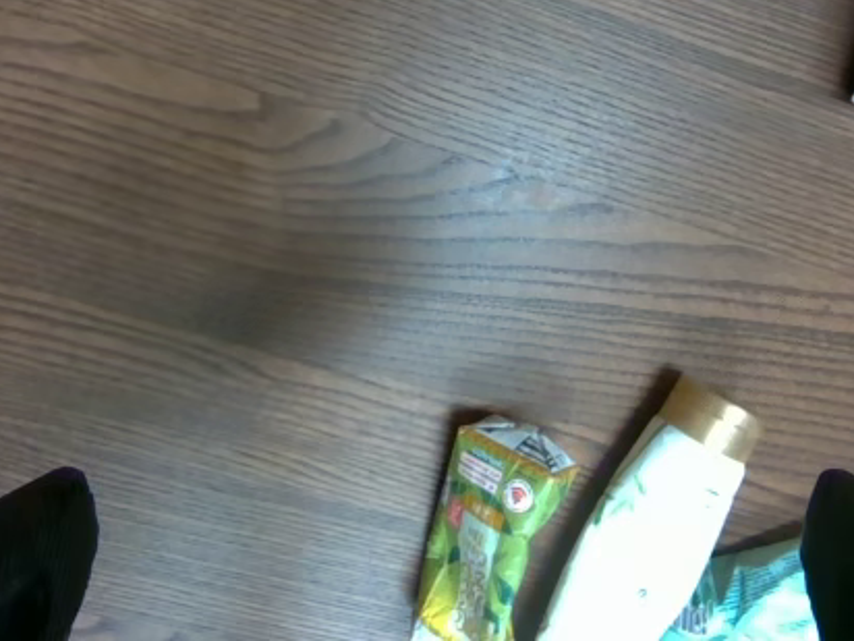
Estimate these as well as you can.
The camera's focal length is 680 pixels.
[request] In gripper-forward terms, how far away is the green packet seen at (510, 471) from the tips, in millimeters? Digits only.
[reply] 168
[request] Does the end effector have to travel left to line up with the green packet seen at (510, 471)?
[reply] No.
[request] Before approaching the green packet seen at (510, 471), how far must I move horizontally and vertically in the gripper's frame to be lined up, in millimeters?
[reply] 34 to the right and 148 down
